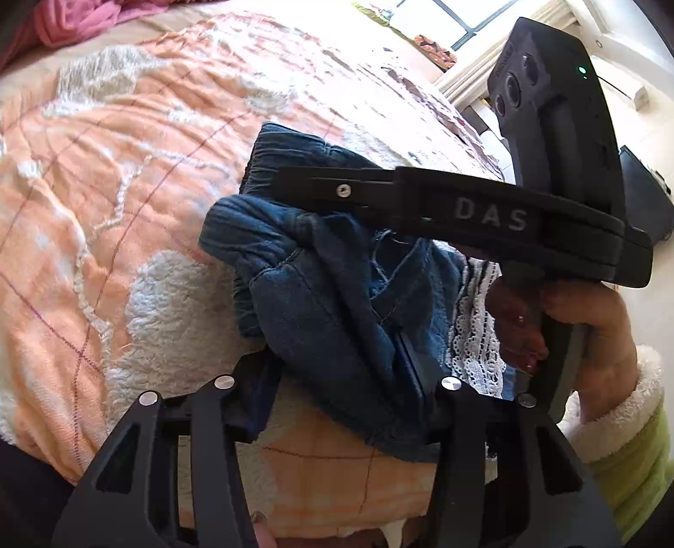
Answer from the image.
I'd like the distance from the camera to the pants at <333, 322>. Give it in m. Estimated at 0.097 m.
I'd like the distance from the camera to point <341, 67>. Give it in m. Estimated at 0.435 m.
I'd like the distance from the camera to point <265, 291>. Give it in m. Estimated at 0.091 m.
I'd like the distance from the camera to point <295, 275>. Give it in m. Estimated at 0.094 m.
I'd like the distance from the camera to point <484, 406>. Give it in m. Estimated at 0.062 m.
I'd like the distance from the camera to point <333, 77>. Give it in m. Estimated at 0.371 m.
